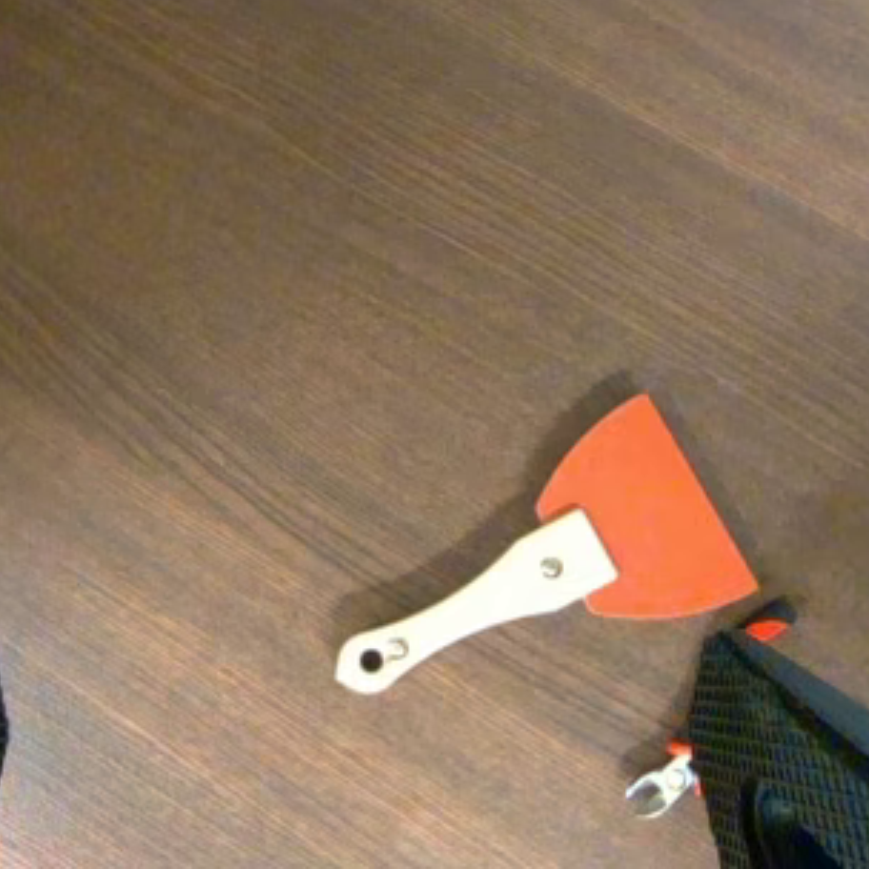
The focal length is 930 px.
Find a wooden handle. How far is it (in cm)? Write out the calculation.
Pixel: (553, 570)
Opposite edges: (343, 683), (598, 542)
Apparent size = sqrt((598 - 343)^2 + (683 - 542)^2) = 291 px
Physical size ≈ 12.8 cm
Depth = focal length * physical size / apparent size = 930 * 12.8 / 291 = 40.9 cm
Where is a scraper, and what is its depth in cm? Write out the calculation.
Pixel: (633, 550)
Opposite edges: (354, 690), (701, 490)
Apparent size = sqrt((701 - 354)^2 + (690 - 490)^2) = 401 px
Physical size ≈ 17.9 cm
Depth = focal length * physical size / apparent size = 930 * 17.9 / 401 = 41.5 cm
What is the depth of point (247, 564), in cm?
42.8
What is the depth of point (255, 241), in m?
0.464
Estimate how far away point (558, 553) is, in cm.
41.1
